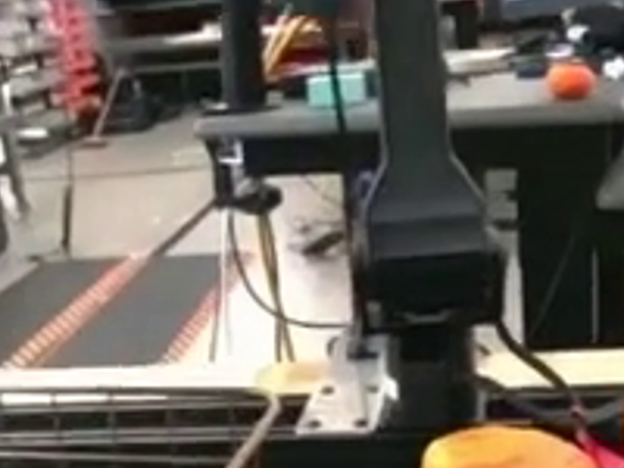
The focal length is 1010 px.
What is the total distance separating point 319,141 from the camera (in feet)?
3.462

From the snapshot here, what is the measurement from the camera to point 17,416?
69.8 cm

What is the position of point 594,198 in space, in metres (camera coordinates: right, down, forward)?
(0.270, -0.032, 0.974)

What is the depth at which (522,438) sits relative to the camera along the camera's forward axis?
515 millimetres

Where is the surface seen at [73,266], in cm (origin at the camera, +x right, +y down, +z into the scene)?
(-91.1, 13.3, 388.9)

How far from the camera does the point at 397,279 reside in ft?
1.869

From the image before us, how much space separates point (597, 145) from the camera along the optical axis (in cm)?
95.8

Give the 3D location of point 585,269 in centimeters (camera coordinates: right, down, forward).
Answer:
(26.8, 3.7, 99.3)

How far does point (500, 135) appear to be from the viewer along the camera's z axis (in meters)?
0.972

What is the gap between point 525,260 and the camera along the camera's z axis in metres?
1.004

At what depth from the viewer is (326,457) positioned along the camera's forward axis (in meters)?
0.605

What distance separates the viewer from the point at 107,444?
0.644m
